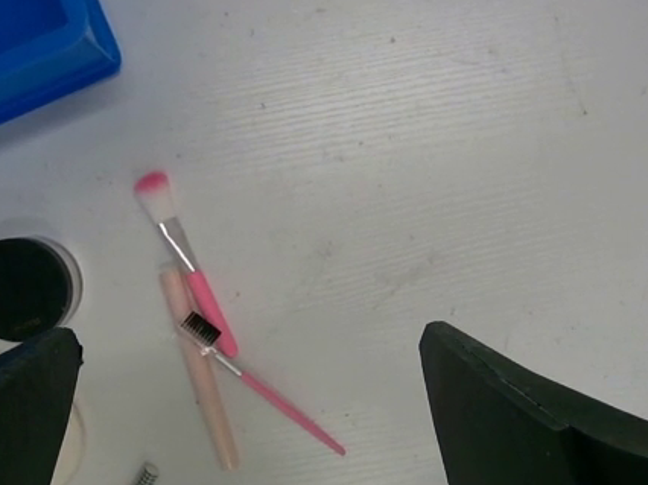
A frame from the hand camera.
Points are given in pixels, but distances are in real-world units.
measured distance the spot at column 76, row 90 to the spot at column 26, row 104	30 mm
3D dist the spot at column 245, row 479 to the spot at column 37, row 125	256 mm
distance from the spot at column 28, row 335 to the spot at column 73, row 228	70 mm
